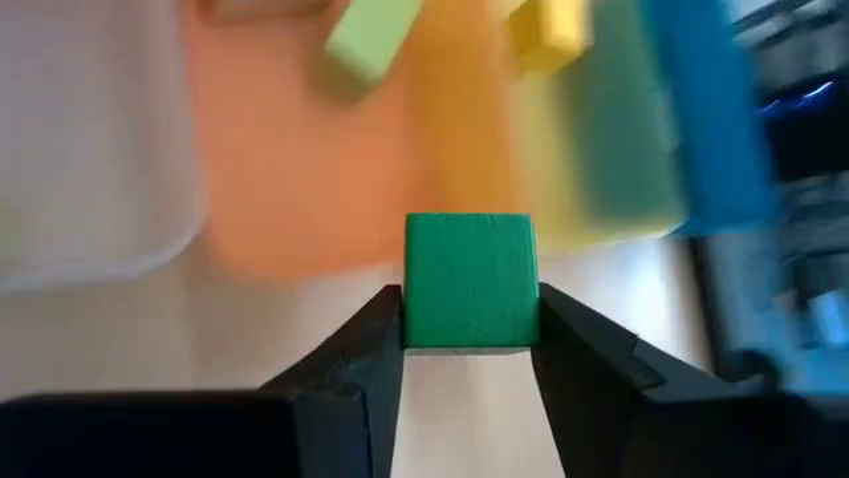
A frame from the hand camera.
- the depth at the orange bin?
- roughly 0.212 meters
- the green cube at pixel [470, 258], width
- roughly 0.029 meters
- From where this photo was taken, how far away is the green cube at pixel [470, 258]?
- roughly 0.094 meters
